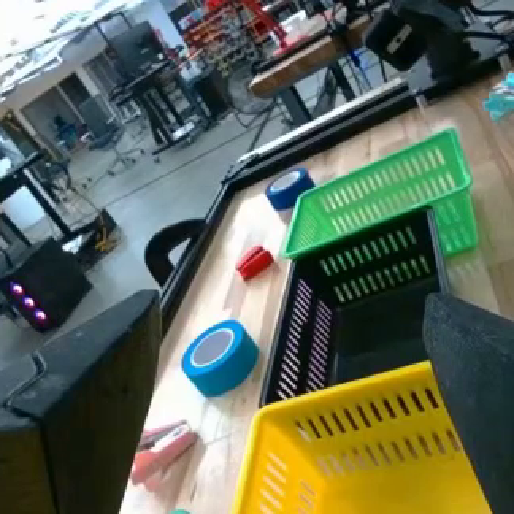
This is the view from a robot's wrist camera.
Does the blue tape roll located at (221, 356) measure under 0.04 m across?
no

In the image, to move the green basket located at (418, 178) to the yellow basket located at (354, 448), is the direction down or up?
down

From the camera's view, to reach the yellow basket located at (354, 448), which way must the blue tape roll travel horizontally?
right

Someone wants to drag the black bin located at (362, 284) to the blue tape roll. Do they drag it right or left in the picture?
left

